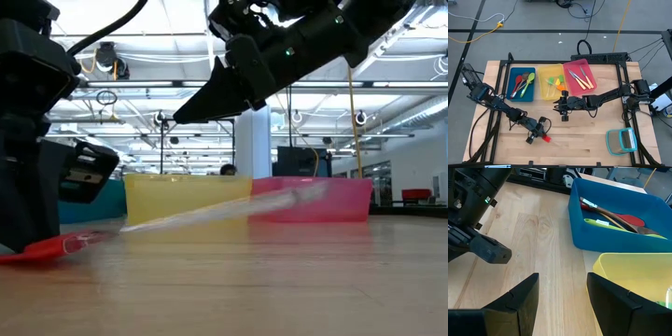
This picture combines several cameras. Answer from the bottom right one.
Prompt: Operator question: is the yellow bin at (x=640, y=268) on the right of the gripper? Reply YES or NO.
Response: YES

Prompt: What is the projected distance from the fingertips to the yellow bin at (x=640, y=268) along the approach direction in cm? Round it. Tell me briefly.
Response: Close to 15cm.

